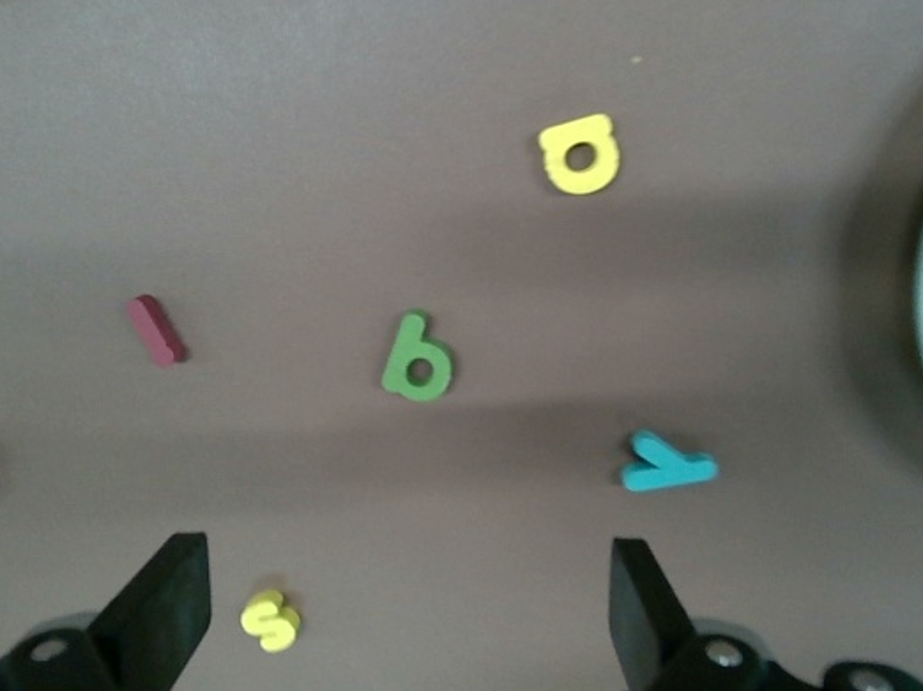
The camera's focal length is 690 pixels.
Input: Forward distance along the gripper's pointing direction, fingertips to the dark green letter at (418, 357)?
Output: Approximately 0.099 meters.
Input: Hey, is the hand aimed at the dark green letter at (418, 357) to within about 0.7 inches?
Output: No
